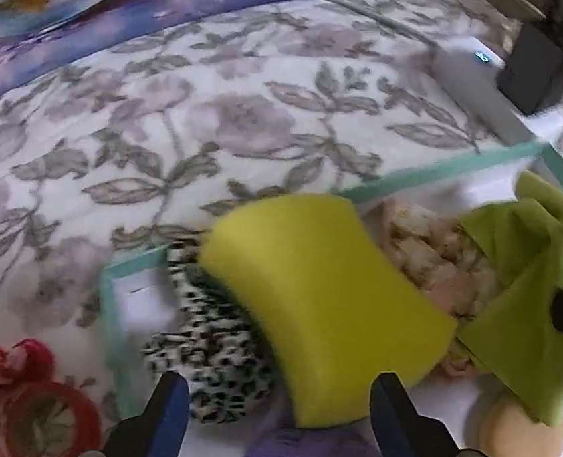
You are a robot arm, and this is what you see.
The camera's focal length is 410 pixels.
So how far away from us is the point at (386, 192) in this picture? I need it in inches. 9.0 in
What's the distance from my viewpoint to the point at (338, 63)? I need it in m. 0.320 m
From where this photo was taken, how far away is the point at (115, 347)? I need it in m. 0.178 m
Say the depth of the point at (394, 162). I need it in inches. 10.5 in
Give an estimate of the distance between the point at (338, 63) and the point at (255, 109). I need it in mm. 86 mm
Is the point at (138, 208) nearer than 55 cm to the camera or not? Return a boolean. true
